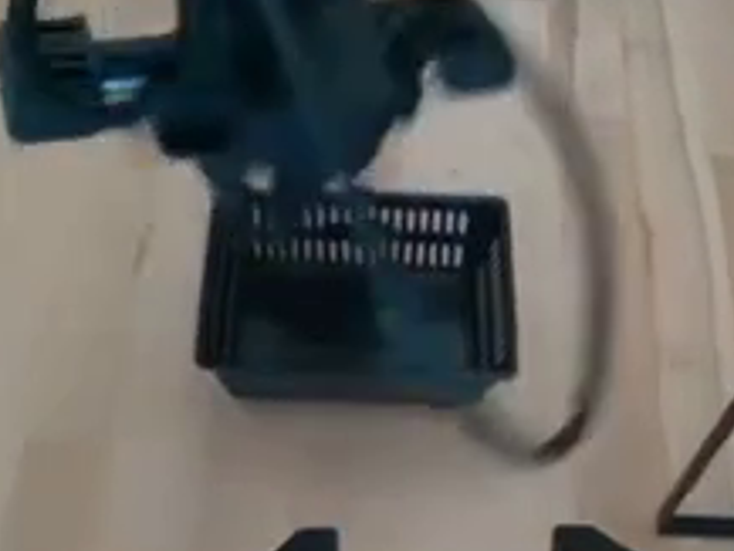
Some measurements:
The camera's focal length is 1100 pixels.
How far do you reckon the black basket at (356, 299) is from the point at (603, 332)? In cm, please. Close to 13.8 centimeters.
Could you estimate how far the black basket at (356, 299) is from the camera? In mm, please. 591 millimeters, roughly.
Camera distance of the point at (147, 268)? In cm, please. About 62.0 centimeters from the camera.
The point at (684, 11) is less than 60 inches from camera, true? Yes
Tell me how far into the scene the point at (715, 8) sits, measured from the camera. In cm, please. Maybe 77.3 centimeters.
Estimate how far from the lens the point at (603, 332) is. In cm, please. I'd say 60.9 centimeters.
